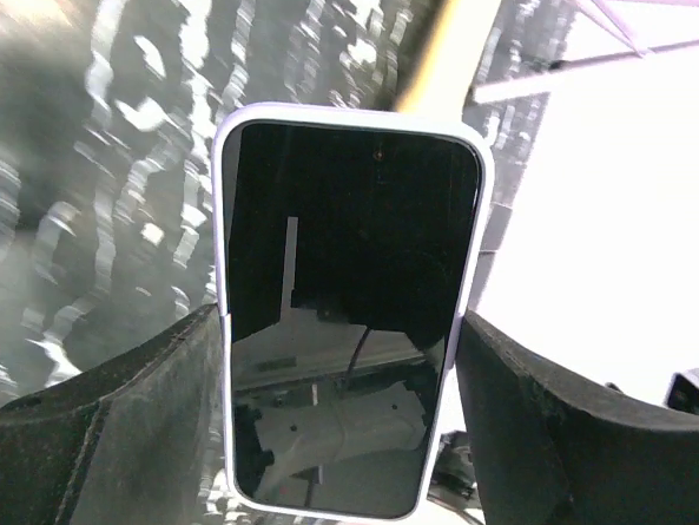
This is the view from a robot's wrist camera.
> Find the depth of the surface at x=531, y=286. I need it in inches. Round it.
approximately 31 inches
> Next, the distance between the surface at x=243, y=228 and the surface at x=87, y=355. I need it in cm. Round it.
approximately 11 centimeters
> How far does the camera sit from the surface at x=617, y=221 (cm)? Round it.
approximately 72 centimeters
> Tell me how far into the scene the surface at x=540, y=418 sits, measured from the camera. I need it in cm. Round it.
approximately 8 centimeters
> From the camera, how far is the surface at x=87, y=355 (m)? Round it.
approximately 0.19 meters
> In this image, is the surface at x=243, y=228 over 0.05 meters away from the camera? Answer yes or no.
yes
